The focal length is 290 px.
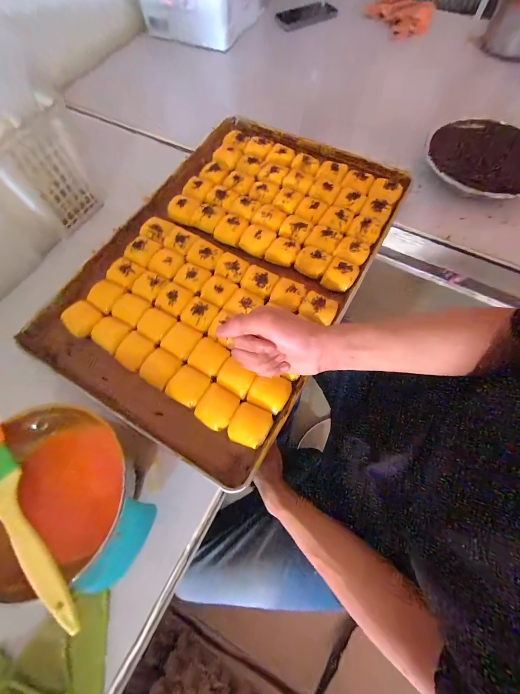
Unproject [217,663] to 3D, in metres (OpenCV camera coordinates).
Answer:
(-0.108, 0.800, 0.722)

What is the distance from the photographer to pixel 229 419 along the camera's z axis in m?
0.37

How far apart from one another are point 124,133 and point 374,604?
35.78 inches

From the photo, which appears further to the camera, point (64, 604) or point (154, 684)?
point (154, 684)

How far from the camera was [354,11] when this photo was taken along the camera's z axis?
78.0 cm

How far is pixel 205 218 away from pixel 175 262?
10.1 centimetres

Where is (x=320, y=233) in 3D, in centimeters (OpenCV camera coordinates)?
(9.9, -18.6, 46.5)

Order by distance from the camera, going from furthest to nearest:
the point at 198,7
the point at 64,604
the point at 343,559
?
the point at 198,7 → the point at 343,559 → the point at 64,604

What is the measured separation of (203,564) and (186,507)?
0.10m

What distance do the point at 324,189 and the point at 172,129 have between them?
2.113 feet

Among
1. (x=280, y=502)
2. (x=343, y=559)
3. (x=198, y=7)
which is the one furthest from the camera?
(x=198, y=7)

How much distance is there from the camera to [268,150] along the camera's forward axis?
0.55 meters

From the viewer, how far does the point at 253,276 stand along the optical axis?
1.424 ft

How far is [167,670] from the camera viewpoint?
2.115ft

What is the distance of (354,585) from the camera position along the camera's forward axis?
1.042 ft

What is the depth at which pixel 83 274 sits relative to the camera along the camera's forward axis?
1.498ft

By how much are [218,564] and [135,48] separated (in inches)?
45.44

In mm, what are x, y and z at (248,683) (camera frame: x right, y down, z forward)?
(-30, 843, 717)

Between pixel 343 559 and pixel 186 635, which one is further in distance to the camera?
pixel 186 635

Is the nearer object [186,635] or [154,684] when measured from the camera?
[154,684]

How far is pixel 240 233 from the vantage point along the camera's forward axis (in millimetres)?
479

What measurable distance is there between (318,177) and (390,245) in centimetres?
18.3

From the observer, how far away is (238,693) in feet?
2.24
